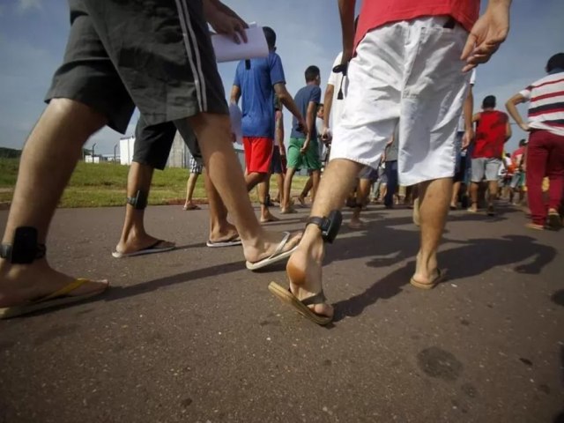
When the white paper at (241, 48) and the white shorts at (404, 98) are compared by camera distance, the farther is the white paper.
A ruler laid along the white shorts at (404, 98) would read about 46.9cm.
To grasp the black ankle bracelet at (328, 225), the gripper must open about 8.7cm.
